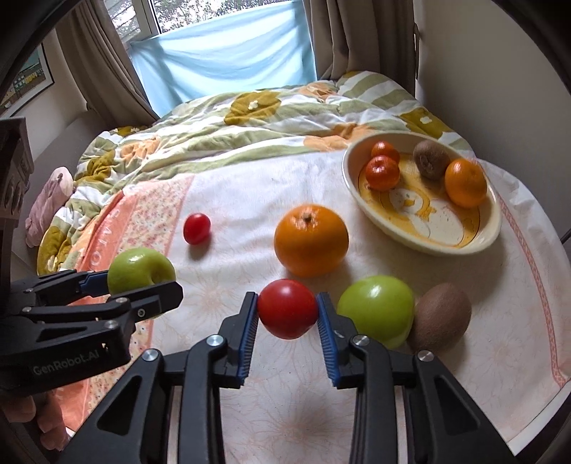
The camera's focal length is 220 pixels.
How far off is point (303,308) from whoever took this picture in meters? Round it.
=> 0.10 m.
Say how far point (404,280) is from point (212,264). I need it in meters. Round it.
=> 0.18 m.
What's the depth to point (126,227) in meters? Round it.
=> 0.27 m.
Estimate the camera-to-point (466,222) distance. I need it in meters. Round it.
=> 0.18 m.
